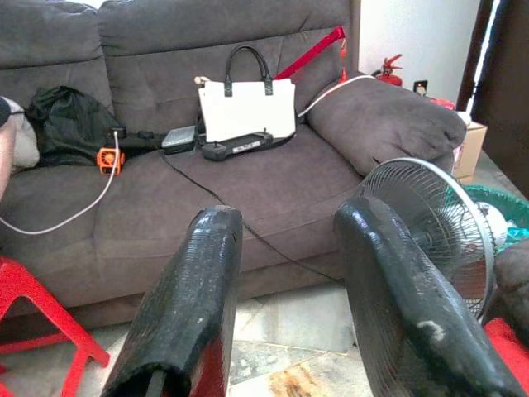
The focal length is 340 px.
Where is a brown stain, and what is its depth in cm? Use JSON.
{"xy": [293, 382], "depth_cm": 84.2}
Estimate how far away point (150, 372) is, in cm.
8.0
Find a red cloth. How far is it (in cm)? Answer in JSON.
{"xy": [509, 347], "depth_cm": 41.1}
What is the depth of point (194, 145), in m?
0.980
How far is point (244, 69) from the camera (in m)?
1.112
